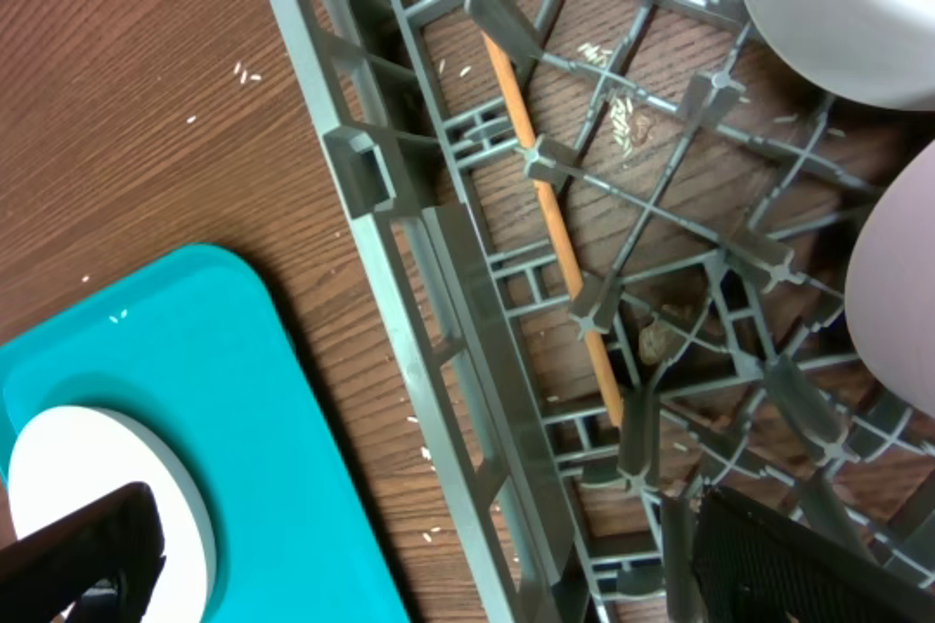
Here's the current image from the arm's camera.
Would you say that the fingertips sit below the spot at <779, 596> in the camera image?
No.

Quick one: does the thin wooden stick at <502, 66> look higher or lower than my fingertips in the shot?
In the shot, the thin wooden stick at <502, 66> appears higher than the fingertips.

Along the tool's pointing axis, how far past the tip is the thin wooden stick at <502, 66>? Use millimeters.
The thin wooden stick at <502, 66>: 179 mm.

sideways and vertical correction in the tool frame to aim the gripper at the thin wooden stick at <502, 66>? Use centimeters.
Move the gripper 3 cm to the right and 7 cm up.

